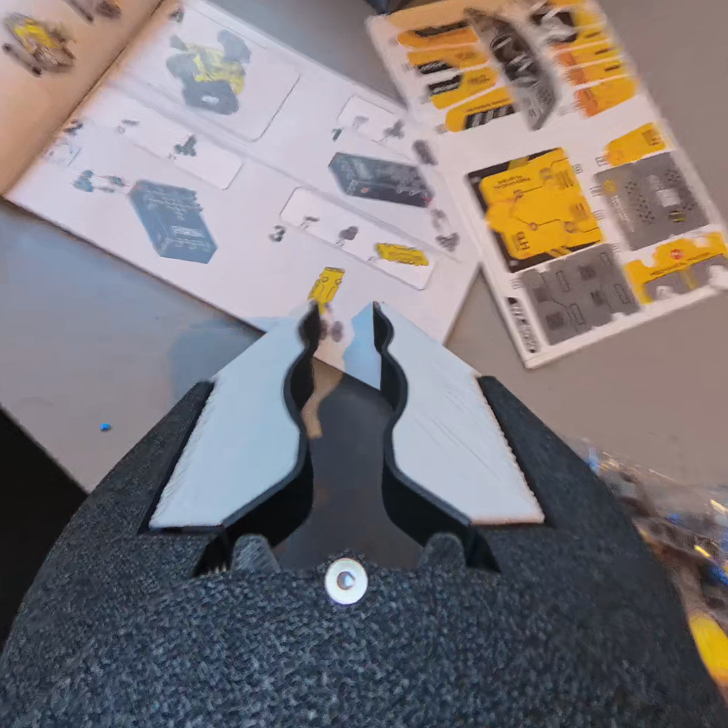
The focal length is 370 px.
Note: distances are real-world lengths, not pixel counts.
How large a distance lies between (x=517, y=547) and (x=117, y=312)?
0.520ft

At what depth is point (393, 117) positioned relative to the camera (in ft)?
0.570

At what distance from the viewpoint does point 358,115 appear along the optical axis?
171 millimetres

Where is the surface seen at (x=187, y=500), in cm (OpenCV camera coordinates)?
(-3.2, 2.4, 6.6)

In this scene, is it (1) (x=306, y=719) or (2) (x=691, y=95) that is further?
(2) (x=691, y=95)

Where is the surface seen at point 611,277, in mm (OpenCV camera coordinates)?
(115, -41, 176)

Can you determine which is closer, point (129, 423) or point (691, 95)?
point (129, 423)

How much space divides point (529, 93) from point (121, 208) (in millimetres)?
204

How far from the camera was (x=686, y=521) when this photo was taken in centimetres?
14.0

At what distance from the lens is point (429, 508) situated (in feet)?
0.228

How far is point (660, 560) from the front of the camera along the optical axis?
0.452 feet

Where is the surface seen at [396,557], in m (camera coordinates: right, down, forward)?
(0.012, 0.074, 0.147)

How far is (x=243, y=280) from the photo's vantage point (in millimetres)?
152

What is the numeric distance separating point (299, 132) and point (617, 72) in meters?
0.174

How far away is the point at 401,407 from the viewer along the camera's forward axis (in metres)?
0.097

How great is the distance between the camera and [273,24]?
0.173 meters

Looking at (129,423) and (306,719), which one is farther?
(129,423)

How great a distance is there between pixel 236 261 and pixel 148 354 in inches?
2.05

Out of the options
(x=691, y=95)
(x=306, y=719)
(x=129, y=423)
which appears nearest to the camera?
(x=306, y=719)

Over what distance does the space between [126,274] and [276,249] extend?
6.2 centimetres

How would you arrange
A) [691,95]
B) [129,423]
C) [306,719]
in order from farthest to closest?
[691,95] → [129,423] → [306,719]

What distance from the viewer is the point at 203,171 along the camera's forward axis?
0.156 metres
